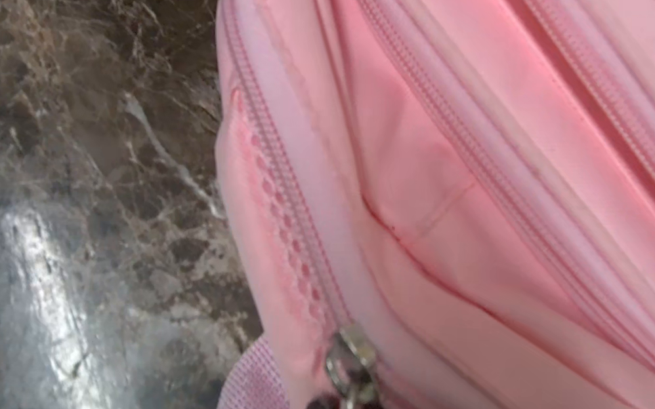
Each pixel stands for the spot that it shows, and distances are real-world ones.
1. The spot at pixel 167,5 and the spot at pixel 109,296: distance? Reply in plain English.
Roughly 9.1 cm.
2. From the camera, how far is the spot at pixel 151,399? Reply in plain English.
Depth: 12.6 cm.
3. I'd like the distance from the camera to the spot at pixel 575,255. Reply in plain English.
About 9.8 cm from the camera.
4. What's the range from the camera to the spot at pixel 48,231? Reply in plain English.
13.1 cm from the camera.
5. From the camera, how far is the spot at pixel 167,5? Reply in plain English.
15.2 cm, roughly.
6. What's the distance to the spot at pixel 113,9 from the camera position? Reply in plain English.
Approximately 14.9 cm.
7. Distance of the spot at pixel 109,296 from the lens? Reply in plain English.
Roughly 13.0 cm from the viewpoint.
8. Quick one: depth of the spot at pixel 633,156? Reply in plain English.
It's about 9.7 cm away.
